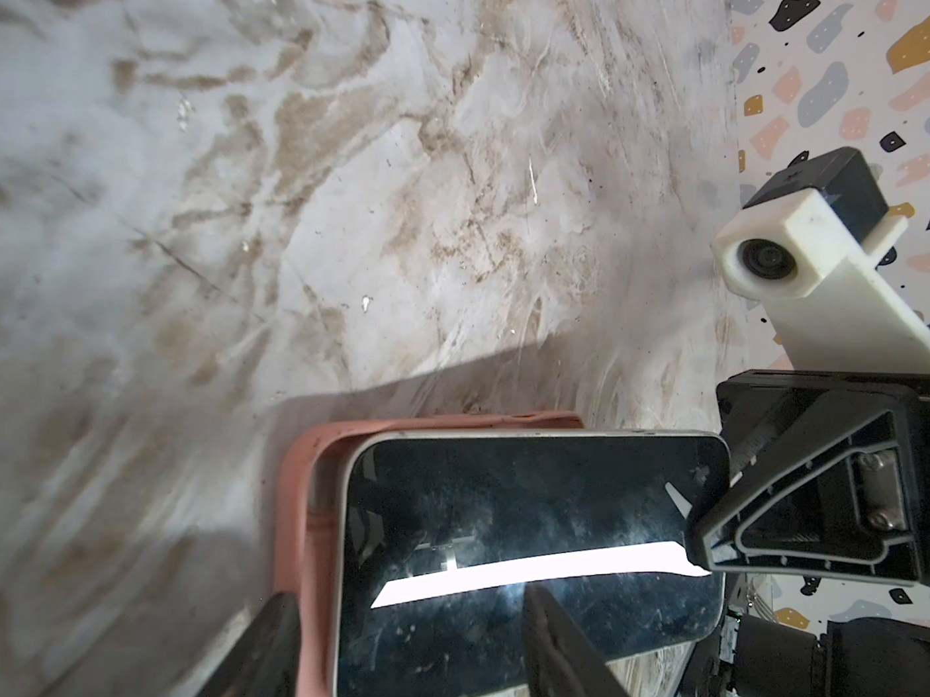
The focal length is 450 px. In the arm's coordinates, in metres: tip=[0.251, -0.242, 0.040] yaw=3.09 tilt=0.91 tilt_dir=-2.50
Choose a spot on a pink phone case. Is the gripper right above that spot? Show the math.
Pink phone case: pixel (304, 527)
Where the gripper would land: (360, 599)
Offset right in the picture ≈ -0.011 m
Offset up in the picture ≈ 0.015 m
Picture right, in the arm's axes = (cos(yaw), sin(yaw)) = (cos(3.09), sin(3.09)) = (-0.999, 0.052)
Picture up, in the arm's axes = (-sin(yaw), cos(yaw)) = (-0.052, -0.999)
Move = offset right × picture right + offset up × picture up = -0.011 × (-0.999, 0.052) + 0.015 × (-0.052, -0.999) = (0.010, -0.016) m
Goal = tip + move = (0.251, -0.242) + (0.010, -0.016) = (0.261, -0.258) m
Distance to move = √(0.010² + (-0.016)²) = 0.019 m
Lined up (within 0.02 m)? 0.019 < 0.02, so yes
